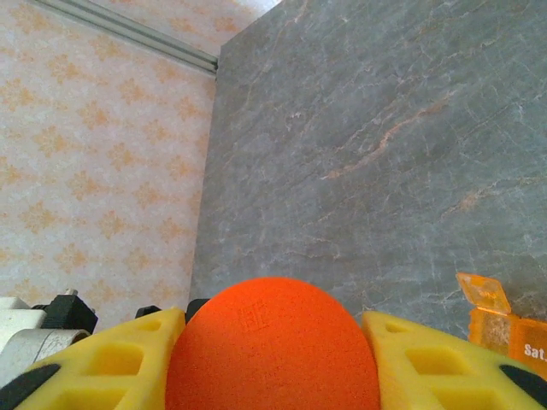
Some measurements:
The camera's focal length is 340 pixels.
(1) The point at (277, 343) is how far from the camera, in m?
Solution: 0.068 meters
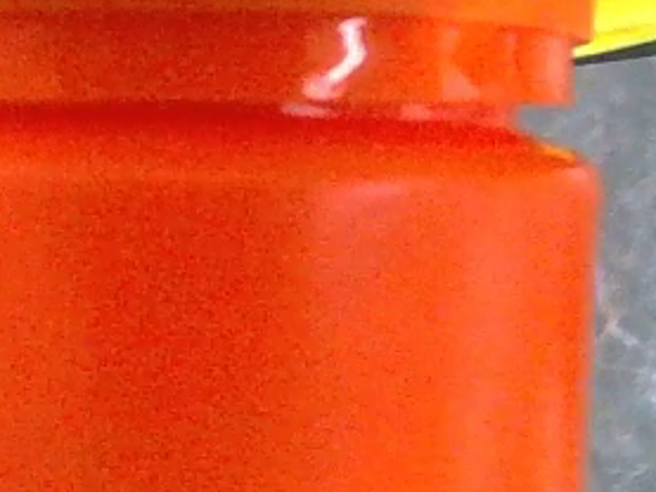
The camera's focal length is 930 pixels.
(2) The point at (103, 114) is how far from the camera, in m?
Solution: 0.049 meters
